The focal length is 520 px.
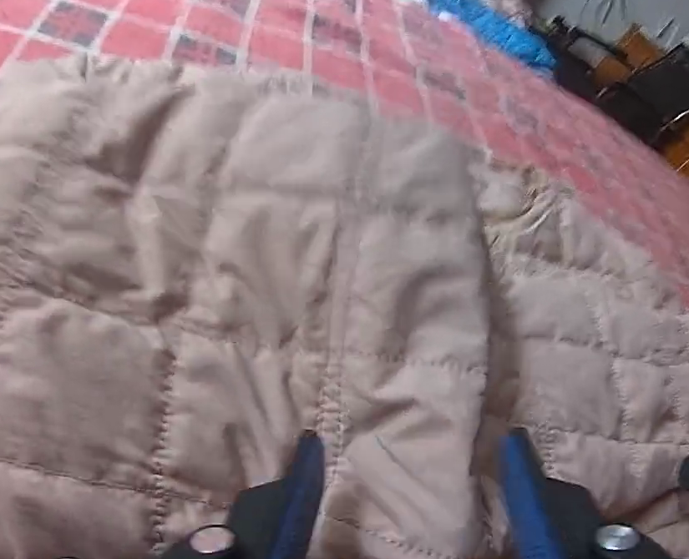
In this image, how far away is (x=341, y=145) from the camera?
0.222 m

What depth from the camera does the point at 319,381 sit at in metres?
0.160

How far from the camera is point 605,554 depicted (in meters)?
0.064

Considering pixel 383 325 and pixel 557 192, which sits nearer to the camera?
pixel 383 325

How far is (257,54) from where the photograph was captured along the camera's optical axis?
1.012 ft

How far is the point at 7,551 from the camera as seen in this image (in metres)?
0.095

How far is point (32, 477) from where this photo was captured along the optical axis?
0.357ft

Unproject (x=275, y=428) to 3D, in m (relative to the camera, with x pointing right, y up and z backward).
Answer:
(-0.021, -0.044, -0.147)

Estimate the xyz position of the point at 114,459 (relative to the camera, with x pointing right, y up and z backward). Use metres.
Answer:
(-0.063, -0.047, -0.124)

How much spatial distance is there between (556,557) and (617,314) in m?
0.253

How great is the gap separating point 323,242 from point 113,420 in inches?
3.82

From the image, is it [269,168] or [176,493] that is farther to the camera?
[269,168]

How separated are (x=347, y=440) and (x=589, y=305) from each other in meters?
0.191

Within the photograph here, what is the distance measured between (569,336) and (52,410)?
23.6cm

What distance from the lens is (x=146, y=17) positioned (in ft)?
0.941

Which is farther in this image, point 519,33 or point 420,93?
point 519,33

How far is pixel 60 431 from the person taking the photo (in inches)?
4.72

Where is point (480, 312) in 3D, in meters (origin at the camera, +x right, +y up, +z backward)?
(0.051, -0.012, -0.188)

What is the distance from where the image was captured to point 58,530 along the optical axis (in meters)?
0.106

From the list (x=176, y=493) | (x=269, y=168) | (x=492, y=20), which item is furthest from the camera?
(x=492, y=20)

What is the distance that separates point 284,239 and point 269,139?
0.182 ft

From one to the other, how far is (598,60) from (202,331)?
2.557 metres

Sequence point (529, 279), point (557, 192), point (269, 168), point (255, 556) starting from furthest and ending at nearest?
1. point (557, 192)
2. point (529, 279)
3. point (269, 168)
4. point (255, 556)
